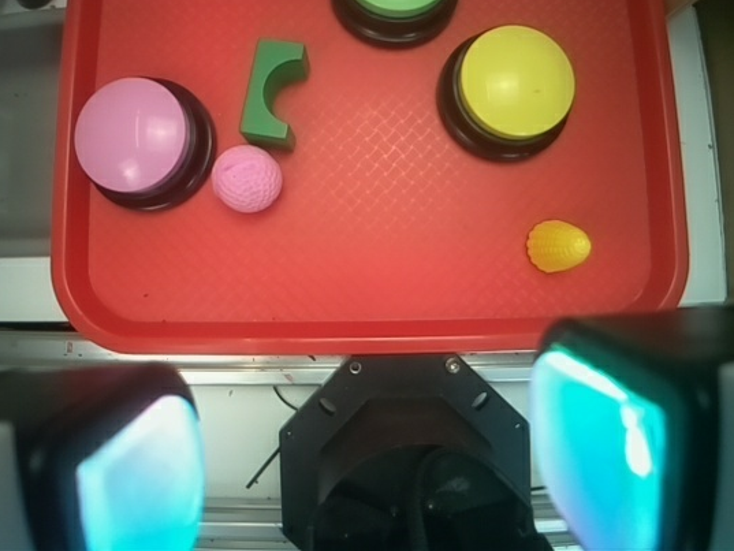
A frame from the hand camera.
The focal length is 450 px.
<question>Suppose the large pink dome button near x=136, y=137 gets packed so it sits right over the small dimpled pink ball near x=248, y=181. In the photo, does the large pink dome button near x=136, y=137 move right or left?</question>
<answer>Right</answer>
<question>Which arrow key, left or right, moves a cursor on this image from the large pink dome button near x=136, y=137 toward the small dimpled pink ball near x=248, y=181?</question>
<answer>Right</answer>
